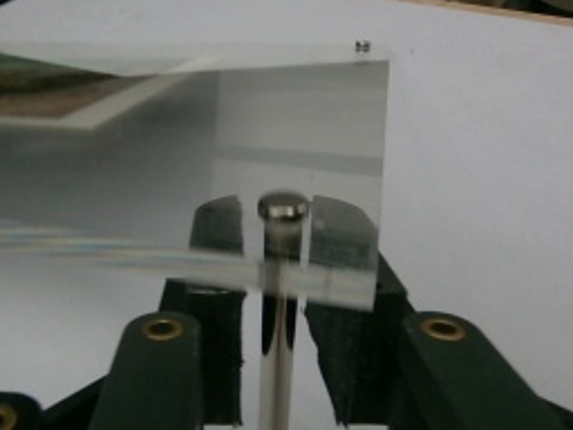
**Question:** Please tell me the depth of the point at (444, 99) as seen from the camera. Use a full sentence.
**Answer:** In camera coordinates, the point at (444, 99) has a depth of 24.4cm.

**Question:** Using depth, how far is the point at (424, 39) from the point at (562, 27)? Use a full sentence.
**Answer:** The actual distance between the point at (424, 39) and the point at (562, 27) is close to 7.6cm.

**Question:** i need the depth for the point at (424, 39)
Use a full sentence.
**Answer:** In camera coordinates, the point at (424, 39) has a depth of 29.2cm.

**Question:** Which lies at a shorter distance from the camera: the point at (562, 27) or the point at (224, 390)? Use a full sentence.
**Answer:** From the camera's viewpoint, the closer of the point at (562, 27) and the point at (224, 390) is the point at (224, 390).

**Question:** Camera-to-point at (16, 415) range? Use a full sentence.
**Answer:** The range from the camera to the point at (16, 415) is 5.2cm.

**Question:** What's the straight distance from the point at (224, 390) over to the point at (16, 415)? Use a full sentence.
**Answer:** The straight-line distance between the point at (224, 390) and the point at (16, 415) is 3.2cm.

**Question:** I'd like the distance from the camera to the point at (504, 272). Use a full sentence.
**Answer:** The estimated depth of the point at (504, 272) from the camera is 16.8cm.

